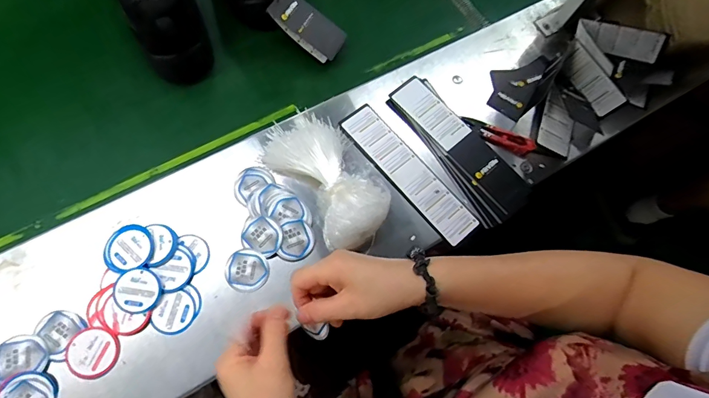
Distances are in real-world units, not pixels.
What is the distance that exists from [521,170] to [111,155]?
1.752 feet

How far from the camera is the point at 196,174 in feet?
1.585

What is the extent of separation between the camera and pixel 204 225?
1.512ft

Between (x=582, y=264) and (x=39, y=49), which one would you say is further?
(x=39, y=49)

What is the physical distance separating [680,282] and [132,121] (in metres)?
0.607

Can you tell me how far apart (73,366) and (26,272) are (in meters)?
0.120

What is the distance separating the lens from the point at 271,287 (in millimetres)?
452

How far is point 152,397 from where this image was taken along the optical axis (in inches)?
15.33

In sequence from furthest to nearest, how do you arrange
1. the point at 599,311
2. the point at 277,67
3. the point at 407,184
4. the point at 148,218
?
1. the point at 277,67
2. the point at 407,184
3. the point at 148,218
4. the point at 599,311

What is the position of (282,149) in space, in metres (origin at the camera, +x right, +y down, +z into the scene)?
(-0.087, -0.059, 0.479)

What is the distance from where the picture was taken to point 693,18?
538mm

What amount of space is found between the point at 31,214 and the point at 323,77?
410mm

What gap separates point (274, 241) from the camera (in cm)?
45.9

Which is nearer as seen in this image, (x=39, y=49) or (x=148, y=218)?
(x=148, y=218)

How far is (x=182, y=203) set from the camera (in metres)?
0.467

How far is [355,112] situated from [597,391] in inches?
15.55

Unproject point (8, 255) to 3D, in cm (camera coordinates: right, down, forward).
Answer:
(-38.1, 6.2, 42.0)

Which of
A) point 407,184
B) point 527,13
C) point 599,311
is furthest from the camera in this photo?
point 527,13

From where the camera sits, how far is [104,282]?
421 mm

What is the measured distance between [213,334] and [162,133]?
276 mm

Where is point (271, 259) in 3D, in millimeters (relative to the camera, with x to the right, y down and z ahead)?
(-98, 71, 460)

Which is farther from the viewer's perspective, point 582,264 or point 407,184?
point 407,184

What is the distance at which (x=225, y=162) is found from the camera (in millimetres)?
489
